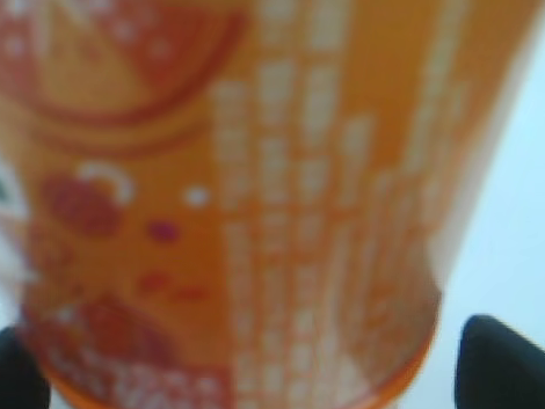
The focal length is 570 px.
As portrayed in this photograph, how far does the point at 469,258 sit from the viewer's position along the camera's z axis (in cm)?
21.0

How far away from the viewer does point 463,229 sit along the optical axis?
216mm

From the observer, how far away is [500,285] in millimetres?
199

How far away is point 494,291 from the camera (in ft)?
0.648

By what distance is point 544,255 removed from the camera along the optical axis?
0.209 m

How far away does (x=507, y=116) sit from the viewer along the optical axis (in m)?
0.268

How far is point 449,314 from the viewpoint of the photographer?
0.630 ft
